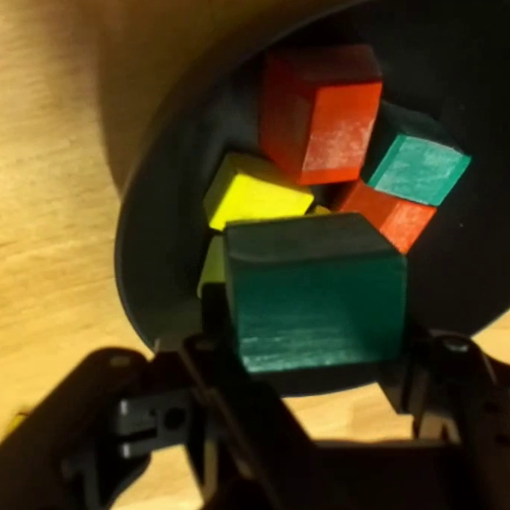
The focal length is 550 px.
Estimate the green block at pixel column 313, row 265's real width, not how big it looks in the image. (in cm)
4.2 cm
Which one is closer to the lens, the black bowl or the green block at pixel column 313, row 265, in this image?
the green block
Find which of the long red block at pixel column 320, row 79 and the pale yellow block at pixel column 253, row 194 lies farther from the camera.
the pale yellow block
